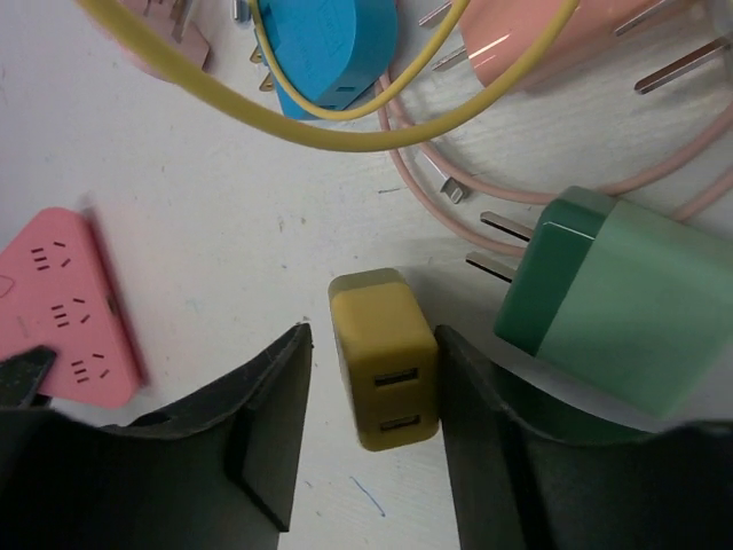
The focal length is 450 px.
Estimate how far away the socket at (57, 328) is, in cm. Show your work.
Actual size ~ 12.8 cm
Opposite edges: (24, 228), (82, 401)
Size in pixels = sqrt((82 - 24)**2 + (401 - 228)**2) = 182 px
Depth = focal length * actual size / size in pixels = 450 * 12.8 / 182 = 31.6 cm
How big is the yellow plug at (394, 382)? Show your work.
Actual size ~ 5.6 cm
Opposite edges: (373, 271), (406, 443)
Size in pixels = sqrt((406 - 373)**2 + (443 - 271)**2) = 175 px
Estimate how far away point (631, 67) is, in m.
0.107
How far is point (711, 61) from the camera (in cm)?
9.9
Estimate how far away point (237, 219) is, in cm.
22.3
